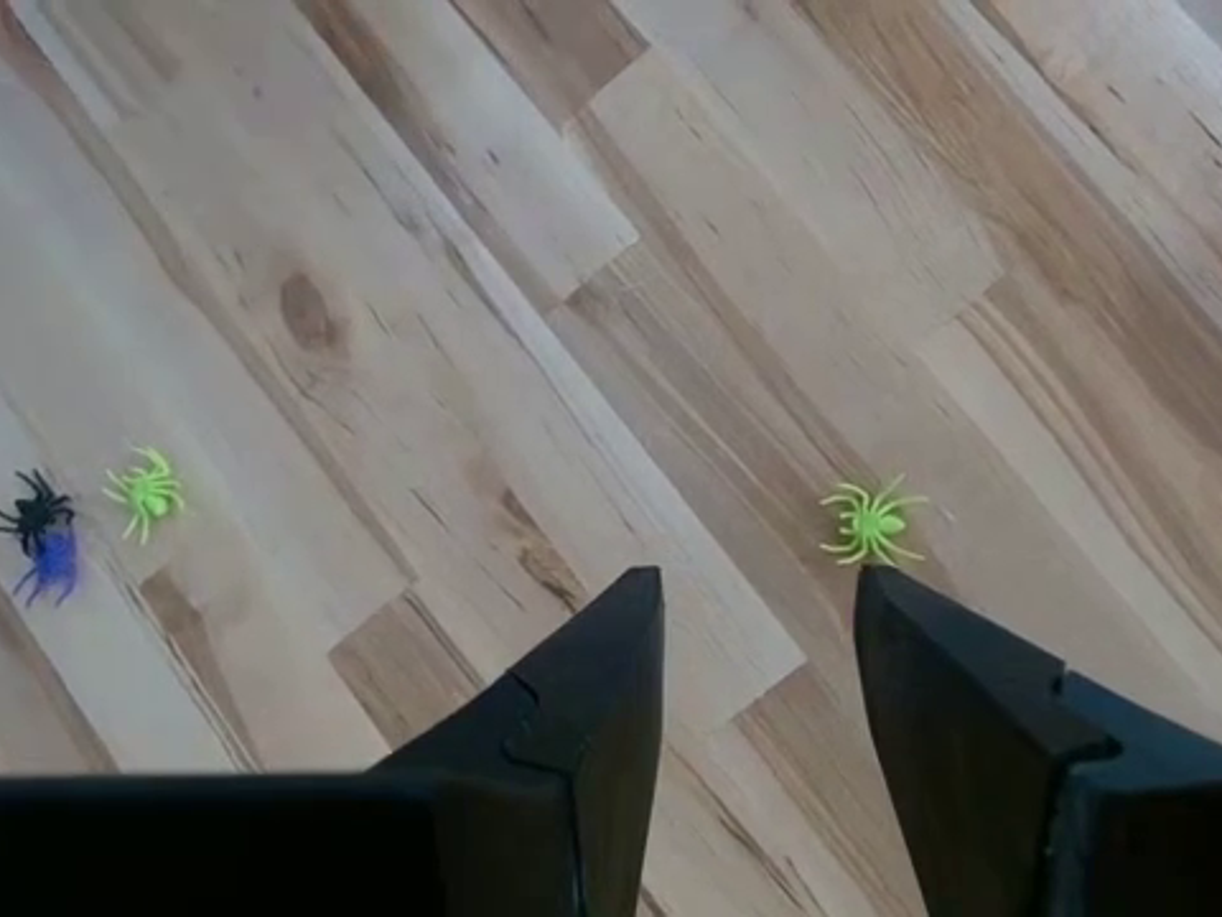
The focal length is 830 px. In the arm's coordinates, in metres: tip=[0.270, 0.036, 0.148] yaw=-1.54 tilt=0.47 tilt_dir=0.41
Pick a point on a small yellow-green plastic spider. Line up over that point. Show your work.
Small yellow-green plastic spider: pixel (871, 513)
Spot straight below the gripper: (813, 554)
Offset right in the picture ≈ 0.018 m
Offset up in the picture ≈ 0.012 m
Picture right, in the arm's axes = (cos(yaw), sin(yaw)) = (cos(-1.54), sin(-1.54)) = (0.031, -1.000)
Picture up, in the arm's axes = (-sin(yaw), cos(yaw)) = (1.000, 0.031)
Move = offset right × picture right + offset up × picture up = 0.018 × (0.031, -1.000) + 0.012 × (1.000, 0.031) = (0.013, -0.018) m
New position = tip + move = (0.270, 0.036) + (0.013, -0.018) = (0.283, 0.018) m
Distance to move = √(0.013² + (-0.018)²) = 0.022 m
Lined up before moving (within 0.02 m)? 0.022 ≥ 0.02, so no
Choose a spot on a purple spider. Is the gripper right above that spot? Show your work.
Purple spider: pixel (52, 571)
Spot straight below the gripper: (813, 554)
Offset right in the picture ≈ -0.278 m
Offset up in the picture ≈ -0.009 m
Picture right, in the arm's axes = (cos(yaw), sin(yaw)) = (cos(-1.54), sin(-1.54)) = (0.031, -1.000)
Picture up, in the arm's axes = (-sin(yaw), cos(yaw)) = (1.000, 0.031)
Move = offset right × picture right + offset up × picture up = -0.278 × (0.031, -1.000) + (-0.009) × (1.000, 0.031) = (-0.018, 0.278) m
New position = tip + move = (0.270, 0.036) + (-0.018, 0.278) = (0.252, 0.314) m
Distance to move = √((-0.018)² + 0.278²) = 0.279 m
Lined up (within 0.02 m)? 0.279 ≥ 0.02, so no
